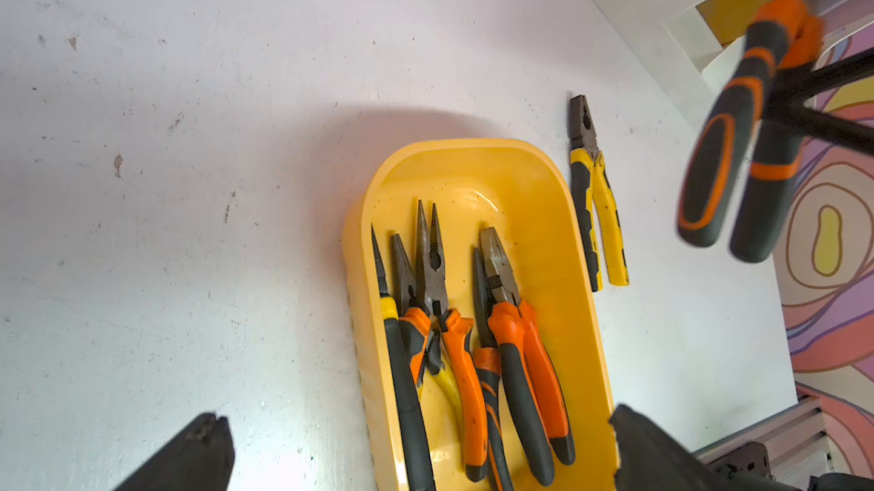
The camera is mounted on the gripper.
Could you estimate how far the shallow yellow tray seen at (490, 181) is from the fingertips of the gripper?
9.3 in, roughly.

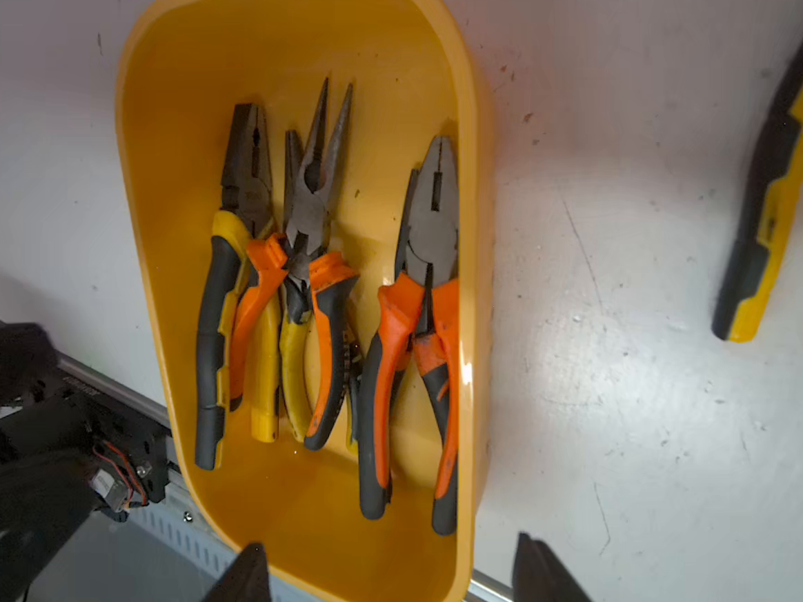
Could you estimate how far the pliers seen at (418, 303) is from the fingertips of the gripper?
4.7 in, roughly.

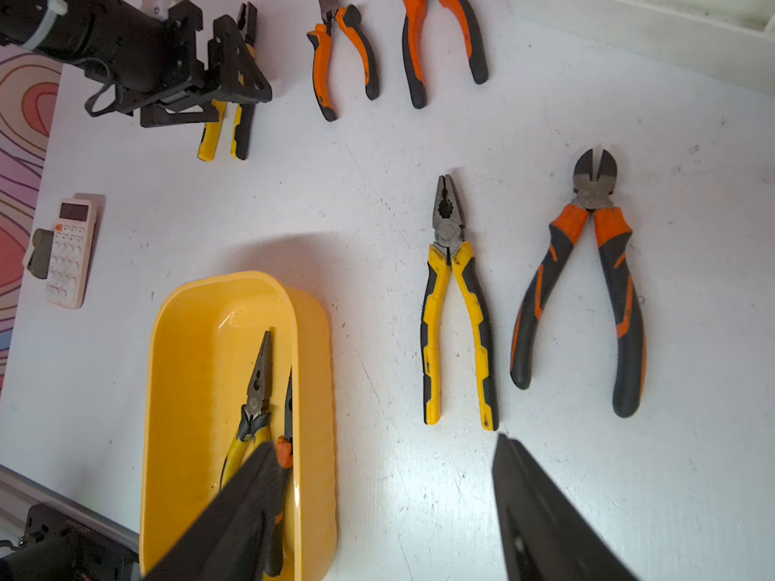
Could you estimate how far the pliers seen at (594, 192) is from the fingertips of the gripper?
8.7 in, roughly.

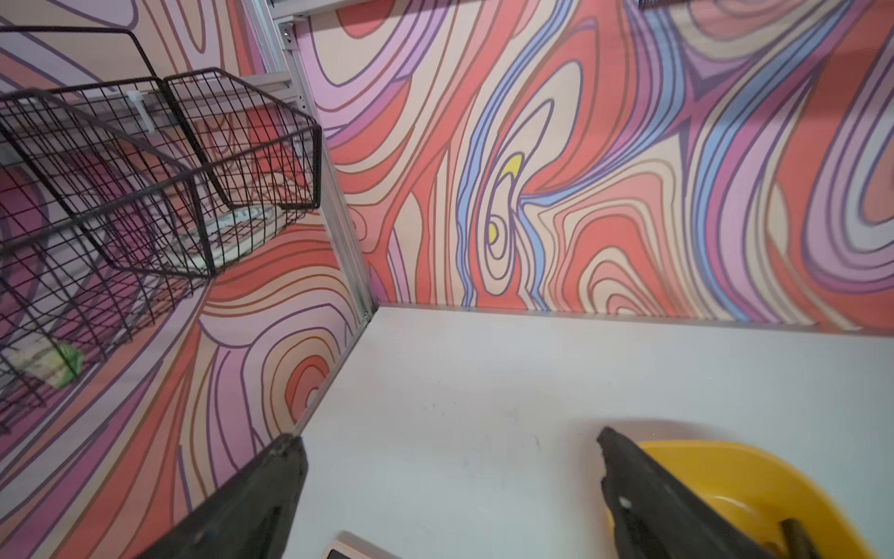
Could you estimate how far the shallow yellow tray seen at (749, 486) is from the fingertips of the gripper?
14.6 in, roughly.

